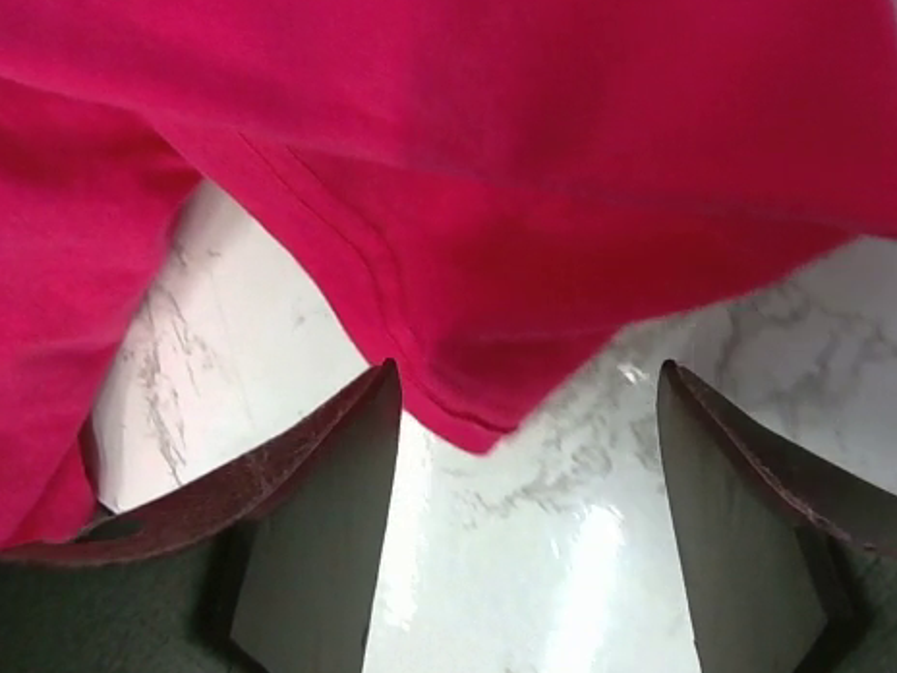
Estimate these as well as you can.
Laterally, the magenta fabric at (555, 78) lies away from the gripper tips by 0.5cm to the right.
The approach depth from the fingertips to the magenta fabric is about 2.1cm.
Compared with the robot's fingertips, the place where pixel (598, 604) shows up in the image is lower.
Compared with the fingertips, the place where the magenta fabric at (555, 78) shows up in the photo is higher.
